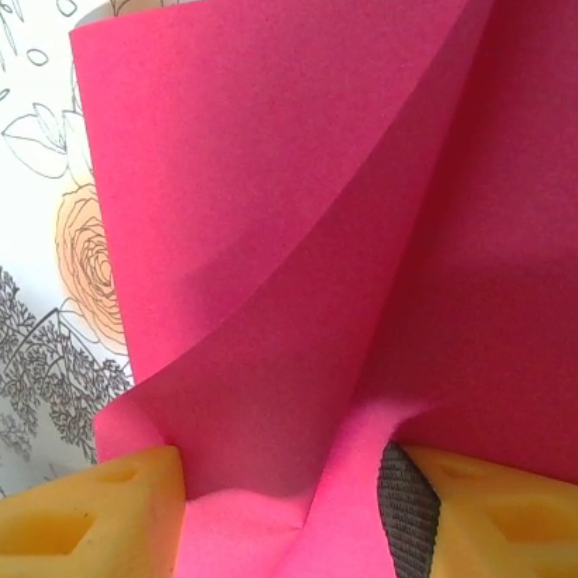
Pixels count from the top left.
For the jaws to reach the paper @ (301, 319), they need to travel 0.1 inches to the right, 1.0 inches up and 0.3 inches forward.
